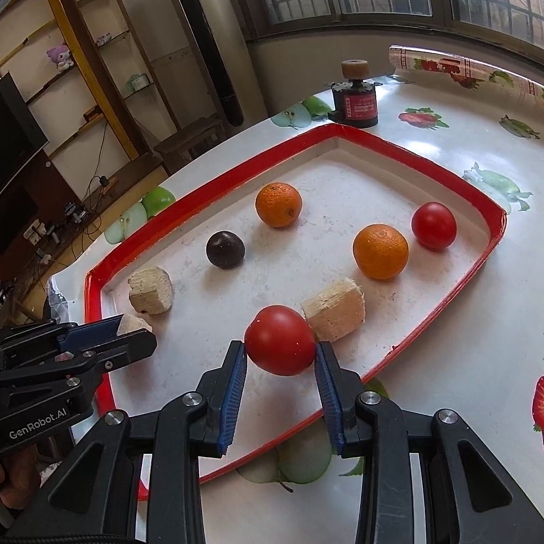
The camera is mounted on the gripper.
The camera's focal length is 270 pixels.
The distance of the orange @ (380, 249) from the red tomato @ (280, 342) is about 8.1 cm.
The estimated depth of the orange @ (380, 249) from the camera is 14.5 cm.
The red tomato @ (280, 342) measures 3.2 cm across.
